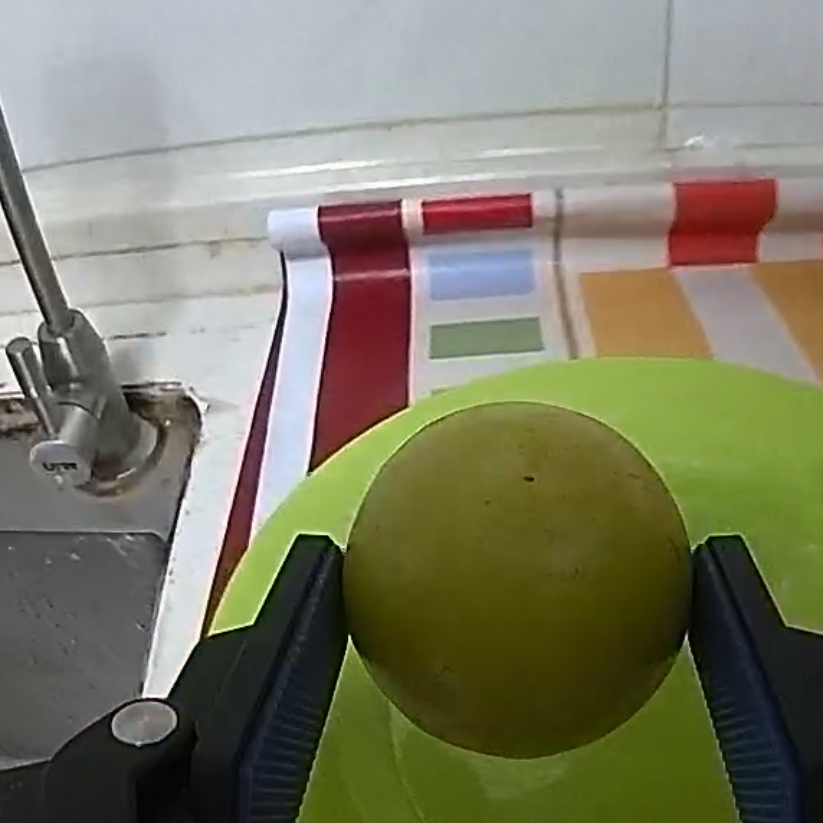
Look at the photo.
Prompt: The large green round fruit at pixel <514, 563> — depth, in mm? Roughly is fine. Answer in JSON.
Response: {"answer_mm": 97}

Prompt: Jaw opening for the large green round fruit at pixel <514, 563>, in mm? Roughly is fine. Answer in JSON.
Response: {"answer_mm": 43}

